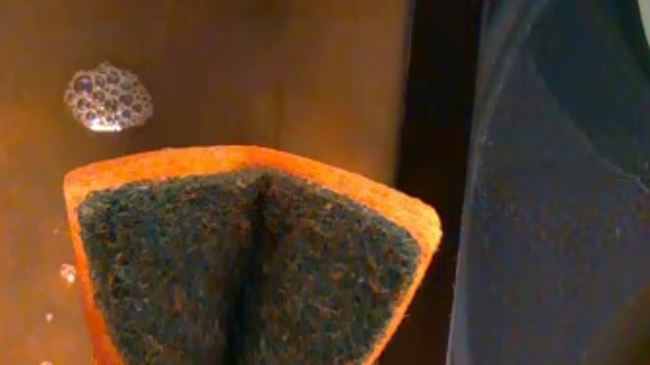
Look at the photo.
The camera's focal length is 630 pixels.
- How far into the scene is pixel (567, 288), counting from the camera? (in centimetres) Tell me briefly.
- Roughly 21.7 centimeters from the viewpoint.
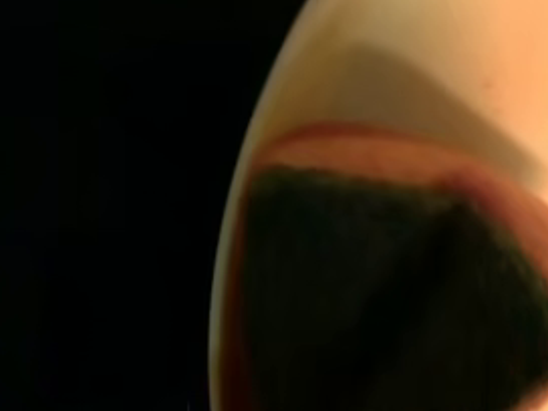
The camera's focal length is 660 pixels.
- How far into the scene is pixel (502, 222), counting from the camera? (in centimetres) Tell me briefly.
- Roughly 10.5 centimeters from the viewpoint.
